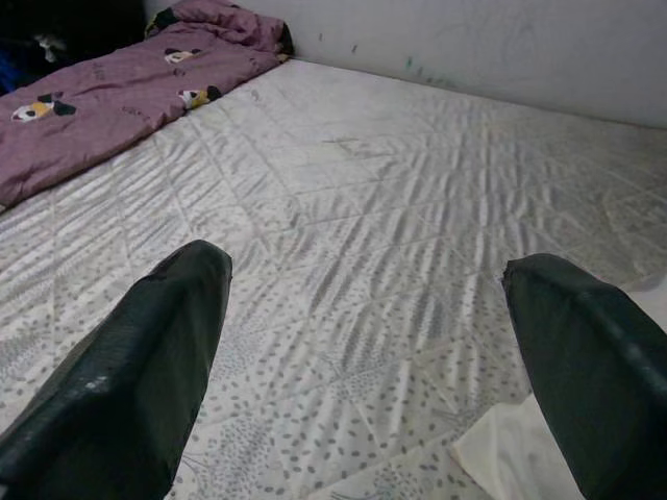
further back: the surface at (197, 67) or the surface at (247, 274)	The surface at (197, 67)
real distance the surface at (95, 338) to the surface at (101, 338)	0.001 meters
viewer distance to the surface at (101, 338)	0.061 meters
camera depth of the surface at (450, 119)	1.153 meters
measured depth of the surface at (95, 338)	0.061 meters
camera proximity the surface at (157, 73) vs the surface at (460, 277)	The surface at (460, 277)
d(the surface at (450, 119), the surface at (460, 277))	0.641 meters
